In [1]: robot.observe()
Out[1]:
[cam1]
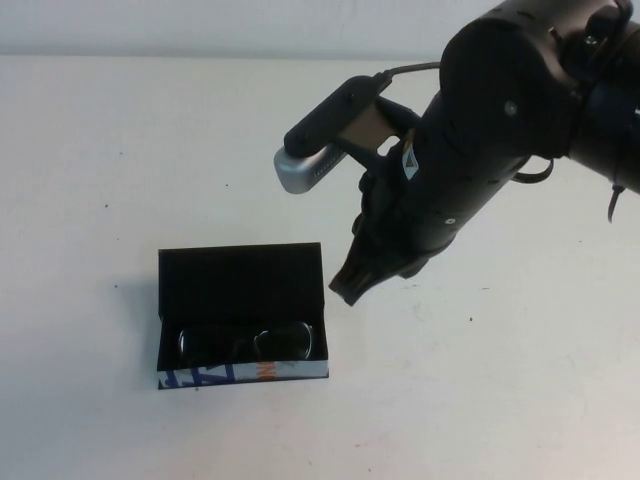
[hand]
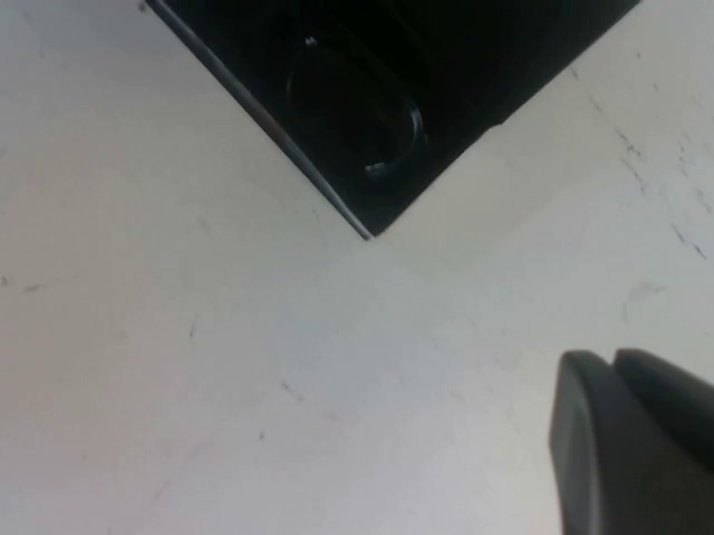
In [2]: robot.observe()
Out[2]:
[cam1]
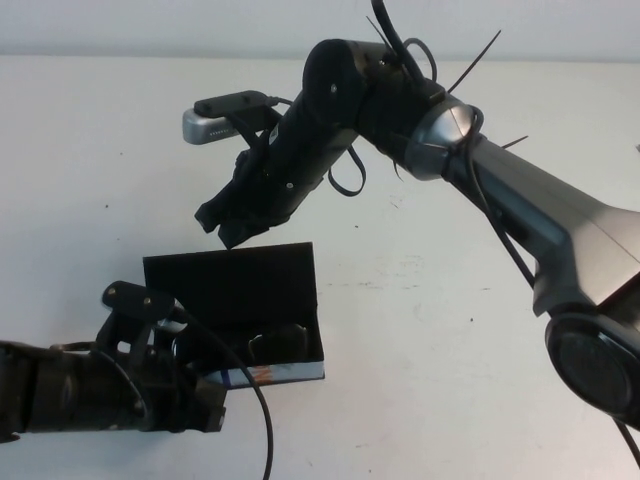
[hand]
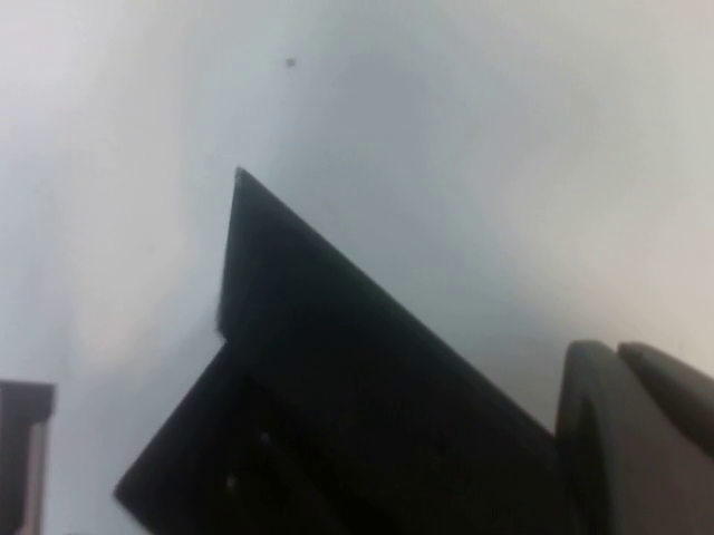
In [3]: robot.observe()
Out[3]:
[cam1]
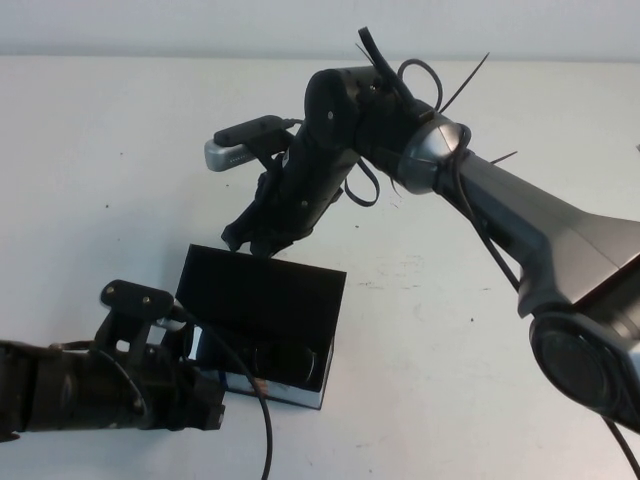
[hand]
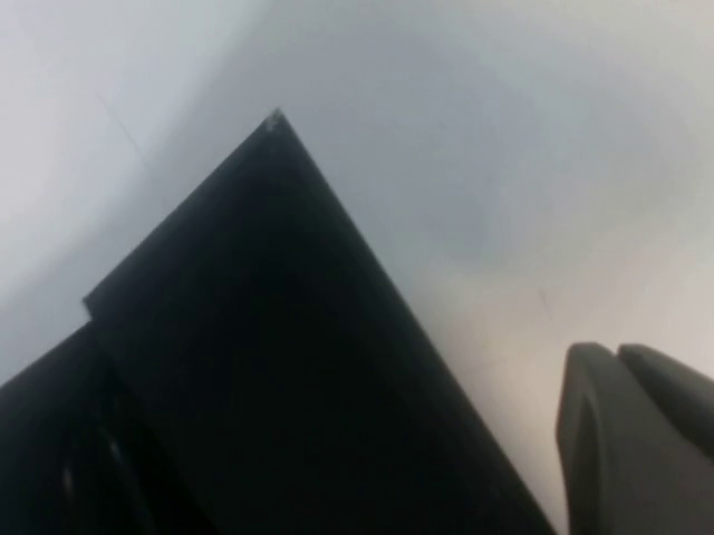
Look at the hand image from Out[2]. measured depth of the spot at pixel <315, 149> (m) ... 0.279
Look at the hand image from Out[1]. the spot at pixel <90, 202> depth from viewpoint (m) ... 0.292
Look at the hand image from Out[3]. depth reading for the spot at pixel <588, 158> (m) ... 0.190
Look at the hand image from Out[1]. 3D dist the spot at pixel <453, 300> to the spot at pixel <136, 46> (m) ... 0.172
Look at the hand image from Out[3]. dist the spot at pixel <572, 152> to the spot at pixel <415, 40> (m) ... 0.057
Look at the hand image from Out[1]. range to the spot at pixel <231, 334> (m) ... 0.299
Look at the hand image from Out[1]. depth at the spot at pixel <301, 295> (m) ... 0.301
